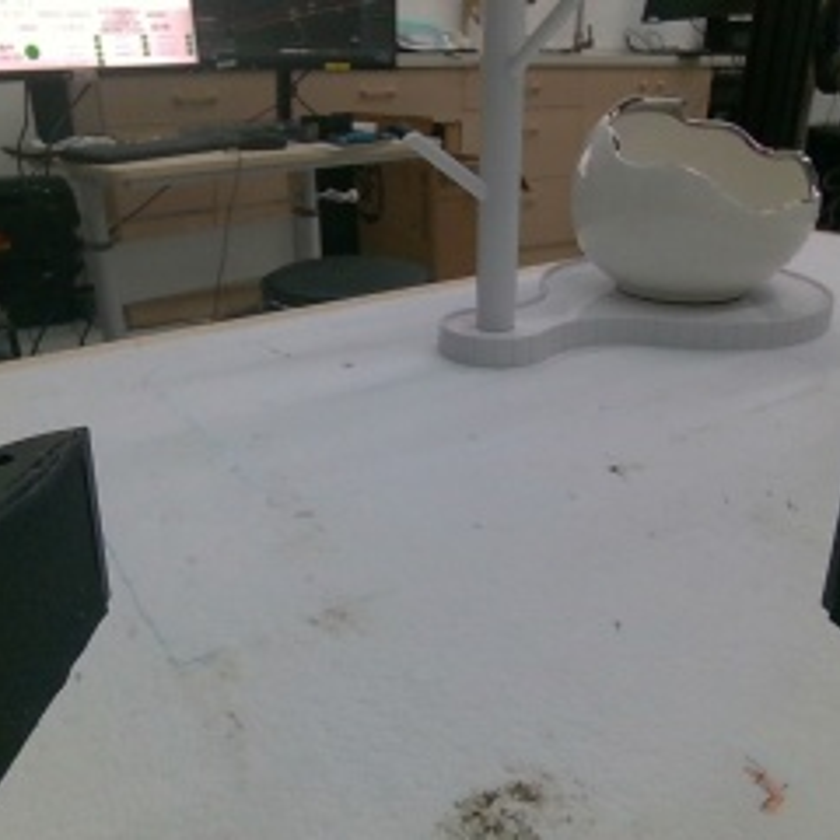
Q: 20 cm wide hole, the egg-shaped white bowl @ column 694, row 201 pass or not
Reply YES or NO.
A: YES
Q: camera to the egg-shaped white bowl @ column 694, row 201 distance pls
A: 15.2 in
